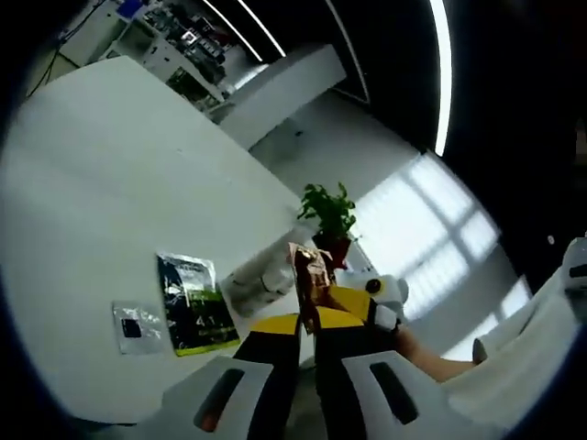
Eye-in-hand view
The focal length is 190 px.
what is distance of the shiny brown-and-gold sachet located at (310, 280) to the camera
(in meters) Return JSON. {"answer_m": 0.14}
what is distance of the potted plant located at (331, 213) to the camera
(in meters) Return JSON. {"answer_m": 1.05}
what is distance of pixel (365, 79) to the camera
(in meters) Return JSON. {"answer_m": 2.38}
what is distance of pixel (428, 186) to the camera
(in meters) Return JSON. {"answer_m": 2.20}
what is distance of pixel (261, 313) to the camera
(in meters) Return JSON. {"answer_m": 0.36}
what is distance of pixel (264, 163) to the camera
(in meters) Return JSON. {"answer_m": 3.44}
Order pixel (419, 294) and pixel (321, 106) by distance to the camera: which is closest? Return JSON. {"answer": "pixel (419, 294)"}
